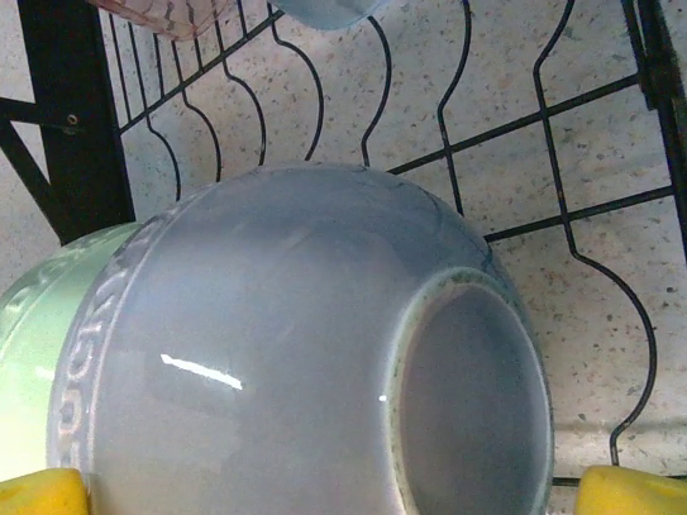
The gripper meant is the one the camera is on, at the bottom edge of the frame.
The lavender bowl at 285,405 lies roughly 1 inch from the fingertips.
